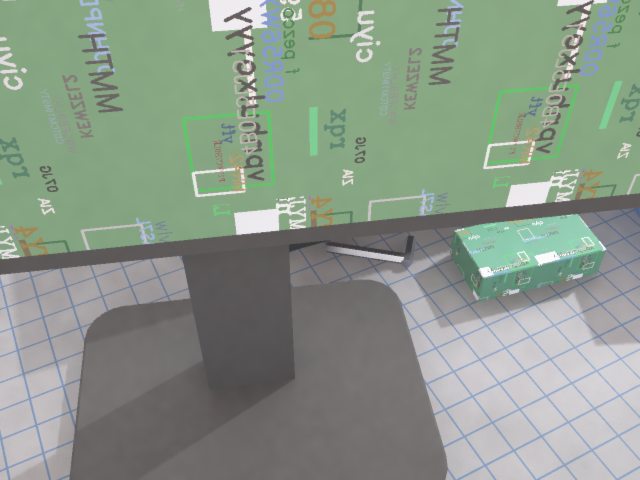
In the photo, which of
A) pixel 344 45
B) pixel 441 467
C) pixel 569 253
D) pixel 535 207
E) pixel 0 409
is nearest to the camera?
pixel 344 45

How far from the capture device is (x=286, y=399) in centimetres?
44.1

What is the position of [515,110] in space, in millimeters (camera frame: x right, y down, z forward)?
(86, -57, 310)

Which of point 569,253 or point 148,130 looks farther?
point 569,253

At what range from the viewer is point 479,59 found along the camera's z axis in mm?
288

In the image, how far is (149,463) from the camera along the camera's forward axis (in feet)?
1.35

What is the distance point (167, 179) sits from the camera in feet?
1.01

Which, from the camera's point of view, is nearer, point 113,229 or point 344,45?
point 344,45

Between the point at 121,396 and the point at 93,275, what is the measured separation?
12.0 cm

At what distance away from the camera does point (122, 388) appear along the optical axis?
44.7 cm

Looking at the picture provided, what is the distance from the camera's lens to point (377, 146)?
31.3cm

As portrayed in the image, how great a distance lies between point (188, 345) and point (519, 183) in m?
0.25

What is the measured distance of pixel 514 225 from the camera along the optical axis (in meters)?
0.53

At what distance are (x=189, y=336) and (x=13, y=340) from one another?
124 millimetres

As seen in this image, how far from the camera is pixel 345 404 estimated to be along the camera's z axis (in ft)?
1.44

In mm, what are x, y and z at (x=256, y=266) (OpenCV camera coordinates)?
(-34, 14, 371)

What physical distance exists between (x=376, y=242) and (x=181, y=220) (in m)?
0.25

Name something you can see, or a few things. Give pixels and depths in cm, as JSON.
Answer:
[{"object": "box", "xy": [525, 254], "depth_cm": 50.5}]
